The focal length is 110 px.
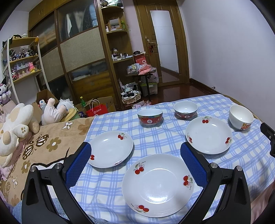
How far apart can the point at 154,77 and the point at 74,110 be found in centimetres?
126.1

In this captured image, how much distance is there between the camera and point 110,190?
232mm

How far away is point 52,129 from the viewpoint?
1.938 ft

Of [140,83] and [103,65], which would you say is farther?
[140,83]

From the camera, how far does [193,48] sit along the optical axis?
1.596 m

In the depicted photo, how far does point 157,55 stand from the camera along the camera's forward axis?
71.26 inches

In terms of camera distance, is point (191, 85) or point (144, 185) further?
point (191, 85)

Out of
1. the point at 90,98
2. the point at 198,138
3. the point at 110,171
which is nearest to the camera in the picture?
the point at 110,171

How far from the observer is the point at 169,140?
35.6 centimetres

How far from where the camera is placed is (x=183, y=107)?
0.480m

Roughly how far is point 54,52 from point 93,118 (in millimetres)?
1443

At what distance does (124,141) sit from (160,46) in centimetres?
204.0

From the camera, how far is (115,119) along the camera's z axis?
0.558 m

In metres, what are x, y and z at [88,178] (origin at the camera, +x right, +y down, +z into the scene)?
(-0.154, 0.217, 0.272)

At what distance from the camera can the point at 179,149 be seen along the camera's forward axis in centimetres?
31.6

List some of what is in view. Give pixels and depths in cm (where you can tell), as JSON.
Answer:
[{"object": "blue checked cloth", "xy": [154, 139], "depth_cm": 37.9}, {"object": "white bowl", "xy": [241, 117]}, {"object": "brown flowered blanket", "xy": [43, 146]}, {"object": "red bowl", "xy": [150, 117], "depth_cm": 41.0}, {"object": "blue-patterned bowl", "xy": [185, 110]}]

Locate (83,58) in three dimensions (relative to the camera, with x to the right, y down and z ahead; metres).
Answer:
(-0.722, -0.735, 1.197)

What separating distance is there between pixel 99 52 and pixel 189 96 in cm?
152.2
